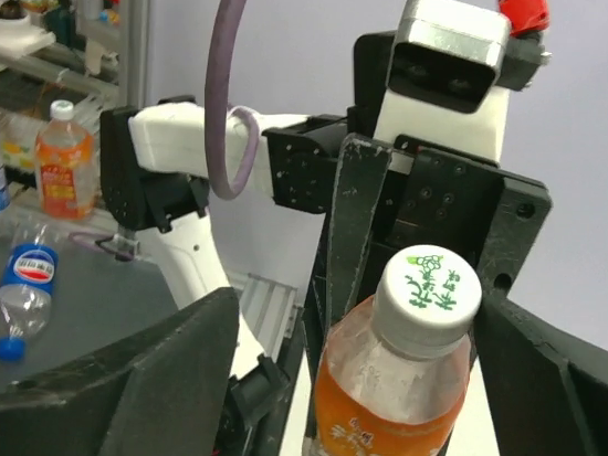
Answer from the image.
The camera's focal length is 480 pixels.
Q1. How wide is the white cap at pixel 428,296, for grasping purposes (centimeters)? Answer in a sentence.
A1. A grasp on the white cap at pixel 428,296 requires a jaw opening of about 2.7 cm.

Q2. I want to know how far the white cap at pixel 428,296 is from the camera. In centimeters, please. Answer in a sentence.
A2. From the viewpoint of this photo, the white cap at pixel 428,296 is 13.4 cm away.

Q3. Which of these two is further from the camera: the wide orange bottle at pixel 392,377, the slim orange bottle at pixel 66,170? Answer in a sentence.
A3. Of the pair the wide orange bottle at pixel 392,377 and the slim orange bottle at pixel 66,170, the one farther out is the slim orange bottle.

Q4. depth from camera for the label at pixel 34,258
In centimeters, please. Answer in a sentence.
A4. In this image, the depth of the label at pixel 34,258 is roughly 69.5 cm.

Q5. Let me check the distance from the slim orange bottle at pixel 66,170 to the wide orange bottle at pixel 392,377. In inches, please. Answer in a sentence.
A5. distance from the slim orange bottle at pixel 66,170 to the wide orange bottle at pixel 392,377 is roughly 31.4 in

